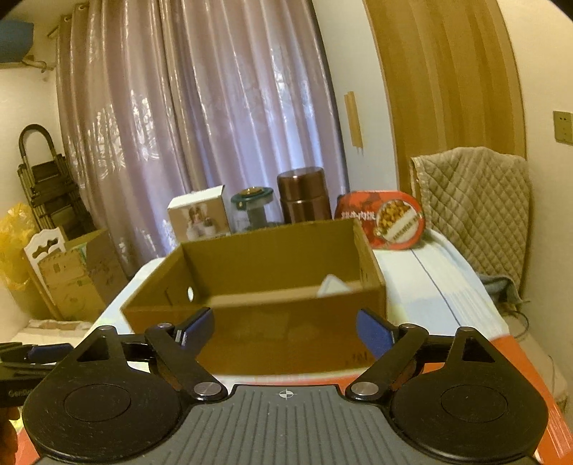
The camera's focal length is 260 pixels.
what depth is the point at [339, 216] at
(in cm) 61.2 centimeters, roughly.
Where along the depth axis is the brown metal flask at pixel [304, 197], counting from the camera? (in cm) Close to 56.6 centimeters.
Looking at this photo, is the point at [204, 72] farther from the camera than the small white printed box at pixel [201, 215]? Yep.
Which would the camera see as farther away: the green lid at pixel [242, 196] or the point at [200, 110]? The point at [200, 110], it's more distant.
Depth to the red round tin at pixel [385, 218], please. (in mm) I'd say 554 millimeters.
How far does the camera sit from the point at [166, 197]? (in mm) 1528 millimeters, roughly.
